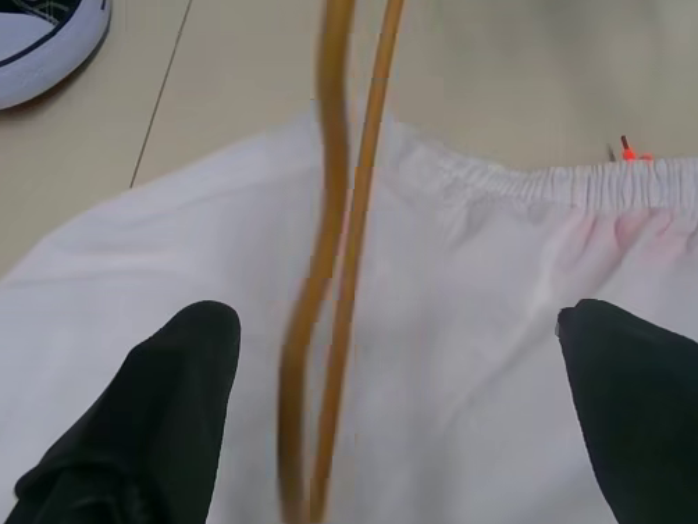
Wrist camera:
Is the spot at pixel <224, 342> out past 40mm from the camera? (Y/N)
Y

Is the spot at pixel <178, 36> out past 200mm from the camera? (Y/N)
Y

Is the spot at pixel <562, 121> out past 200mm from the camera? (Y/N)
Y

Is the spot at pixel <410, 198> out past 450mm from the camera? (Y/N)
N

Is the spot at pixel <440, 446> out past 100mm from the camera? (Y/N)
Y

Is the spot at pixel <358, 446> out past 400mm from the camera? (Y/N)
N

